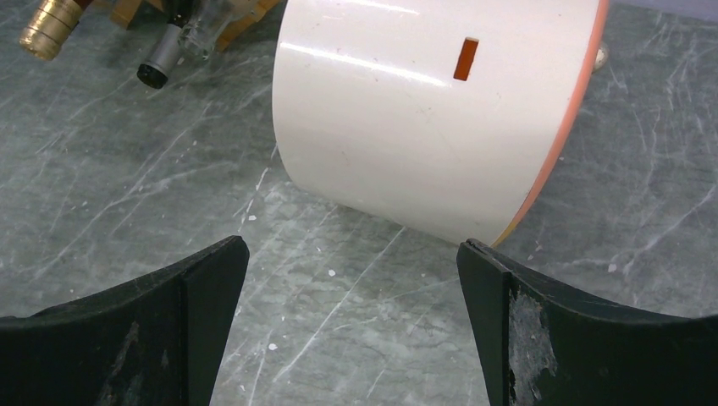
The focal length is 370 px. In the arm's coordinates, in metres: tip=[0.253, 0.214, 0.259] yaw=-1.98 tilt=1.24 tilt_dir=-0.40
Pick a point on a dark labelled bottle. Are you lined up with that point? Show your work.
Dark labelled bottle: at (48, 29)
Where the gripper would land, going straight down: (369, 306)
Error right in the image ≈ -0.301 m
Error up in the image ≈ 0.241 m
Image right, in the arm's axes = (cos(yaw), sin(yaw)) = (cos(-1.98), sin(-1.98)) = (-0.398, -0.917)
Image up, in the arm's axes = (-sin(yaw), cos(yaw)) = (0.917, -0.398)
Move = error right · image right + error up · image up = -0.301 · (-0.398, -0.917) + 0.241 · (0.917, -0.398) = (0.341, 0.180) m
Target = tip + move = (0.253, 0.214) + (0.341, 0.180) = (0.594, 0.394) m
Length of the move = √(0.341² + 0.180²) = 0.386 m
Lined up (within 0.02 m)? 0.386 ≥ 0.02, so no
